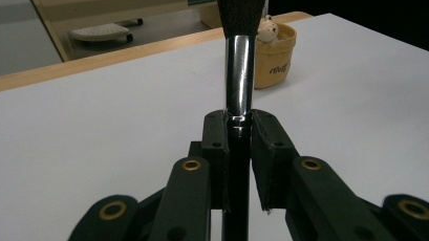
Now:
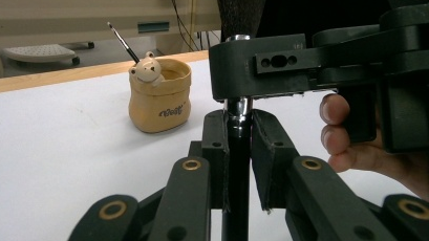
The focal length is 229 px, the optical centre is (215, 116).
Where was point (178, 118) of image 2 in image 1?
[282, 76]
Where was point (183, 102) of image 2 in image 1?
[288, 60]
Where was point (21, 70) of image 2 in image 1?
[87, 50]
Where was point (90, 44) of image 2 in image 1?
[139, 21]
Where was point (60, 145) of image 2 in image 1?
[191, 99]
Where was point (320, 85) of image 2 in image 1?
moved
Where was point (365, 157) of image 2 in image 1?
out of view
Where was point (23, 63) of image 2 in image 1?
[86, 43]
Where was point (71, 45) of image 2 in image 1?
[124, 23]
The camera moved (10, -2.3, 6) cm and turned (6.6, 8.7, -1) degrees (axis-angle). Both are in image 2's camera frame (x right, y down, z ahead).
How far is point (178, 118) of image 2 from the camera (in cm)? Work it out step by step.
Same point in image 1: (282, 76)
Lens distortion: small
With the camera's turn undone = (282, 76) rotated by (-6.6, -8.7, 1) degrees = (245, 104)
Disparity in x = 245 - 178 = 67 px
Pixels from centre = 245 - 215 = 30 px
Depth = (focal length * move right - pixels from centre * move ahead) / disparity = (229 * 10 - 30 * 6) / 67 = (2290 - 180) / 67 = 2110 / 67 = 31.5 cm
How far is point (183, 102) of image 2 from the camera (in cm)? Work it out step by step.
Same point in image 1: (288, 60)
Lens distortion: small
With the camera's turn undone = (288, 60) rotated by (-6.6, -8.7, 1) degrees = (251, 90)
Disparity in x = 251 - 183 = 68 px
Pixels from centre = 251 - 215 = 36 px
Depth = (focal length * move right - pixels from centre * move ahead) / disparity = (229 * 10 - 36 * 6) / 68 = (2290 - 216) / 68 = 2074 / 68 = 30.5 cm
